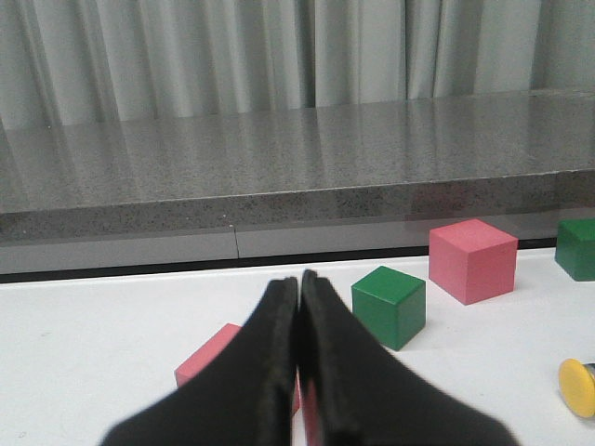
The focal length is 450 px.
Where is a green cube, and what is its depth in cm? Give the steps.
Position in the image: (389, 296)
Endpoints: (368, 274), (419, 330)
Size in the image = √((419 - 368)² + (330 - 274)²) = 76 px
Actual size ≈ 6.8 cm
Depth = focal length × actual size / size in the image = 450 × 6.8 / 76 = 40.3 cm
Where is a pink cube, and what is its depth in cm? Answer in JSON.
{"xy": [471, 253], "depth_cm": 44.0}
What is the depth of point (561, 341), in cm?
40.0
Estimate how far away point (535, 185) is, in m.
0.52
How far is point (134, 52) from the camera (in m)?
1.11
